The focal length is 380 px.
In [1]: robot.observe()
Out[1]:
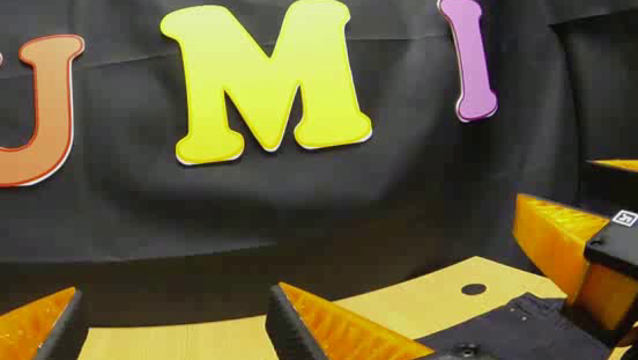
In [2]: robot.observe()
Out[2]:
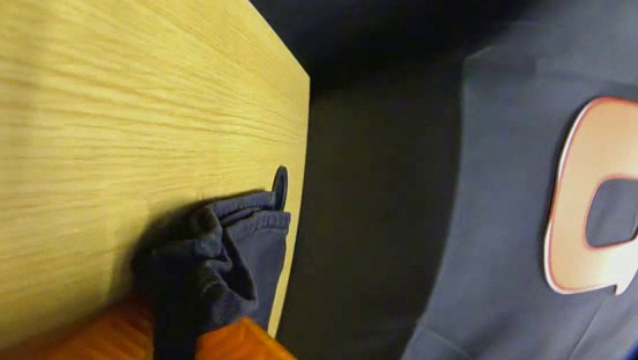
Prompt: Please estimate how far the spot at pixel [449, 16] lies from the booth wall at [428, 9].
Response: 0.027m

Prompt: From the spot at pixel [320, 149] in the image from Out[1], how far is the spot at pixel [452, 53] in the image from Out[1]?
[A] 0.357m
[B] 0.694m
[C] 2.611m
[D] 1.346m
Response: A

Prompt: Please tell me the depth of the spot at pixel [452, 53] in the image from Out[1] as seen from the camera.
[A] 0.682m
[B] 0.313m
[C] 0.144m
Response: A

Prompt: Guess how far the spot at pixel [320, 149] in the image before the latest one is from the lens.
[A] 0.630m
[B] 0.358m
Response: A

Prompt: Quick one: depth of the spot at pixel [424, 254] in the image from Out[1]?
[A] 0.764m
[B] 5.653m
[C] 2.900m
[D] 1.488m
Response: A

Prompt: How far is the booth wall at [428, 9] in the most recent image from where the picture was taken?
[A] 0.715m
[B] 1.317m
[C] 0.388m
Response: C

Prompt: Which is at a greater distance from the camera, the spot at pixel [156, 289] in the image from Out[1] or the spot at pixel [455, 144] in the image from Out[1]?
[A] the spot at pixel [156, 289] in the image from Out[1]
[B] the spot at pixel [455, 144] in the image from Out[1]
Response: B

